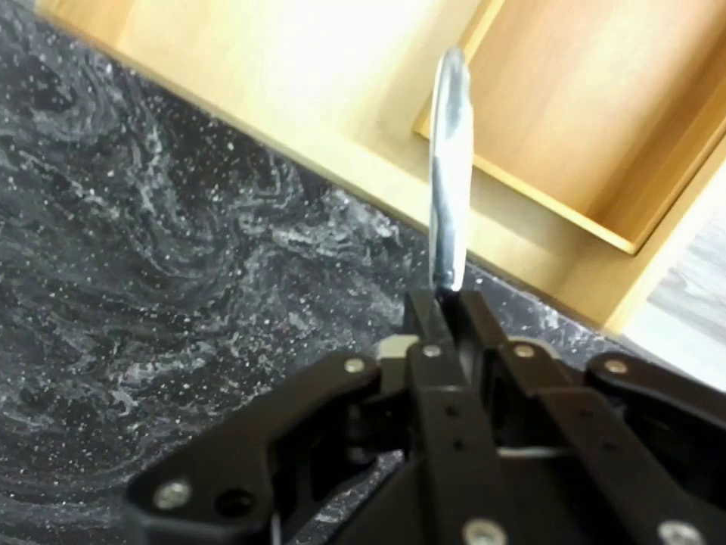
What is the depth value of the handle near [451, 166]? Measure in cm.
16.1 centimetres
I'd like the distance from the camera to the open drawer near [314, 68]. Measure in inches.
14.7 inches
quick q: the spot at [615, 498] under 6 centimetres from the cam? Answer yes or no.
no
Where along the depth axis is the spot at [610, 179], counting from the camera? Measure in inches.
15.1 inches
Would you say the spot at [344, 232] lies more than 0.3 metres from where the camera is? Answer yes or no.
no
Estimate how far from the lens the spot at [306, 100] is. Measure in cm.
37.9 centimetres
